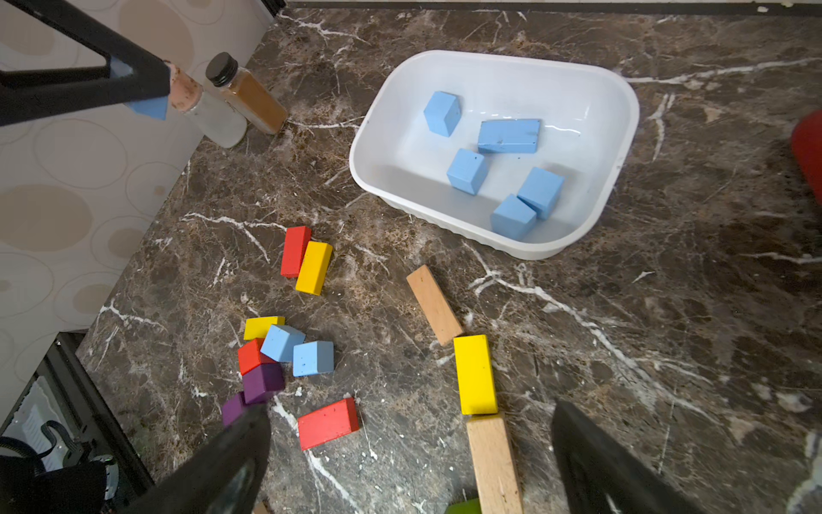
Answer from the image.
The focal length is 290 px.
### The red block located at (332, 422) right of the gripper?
no

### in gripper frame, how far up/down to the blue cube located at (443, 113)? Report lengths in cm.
up 7.6 cm

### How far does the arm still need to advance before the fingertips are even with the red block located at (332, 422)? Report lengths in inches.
4.9 in

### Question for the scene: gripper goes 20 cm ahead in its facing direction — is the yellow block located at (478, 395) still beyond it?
no

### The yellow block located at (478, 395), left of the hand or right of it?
right

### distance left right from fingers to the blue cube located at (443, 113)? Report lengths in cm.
right 3.6 cm

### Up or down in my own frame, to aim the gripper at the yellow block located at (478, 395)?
down

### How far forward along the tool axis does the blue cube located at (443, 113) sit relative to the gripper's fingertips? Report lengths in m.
0.295 m

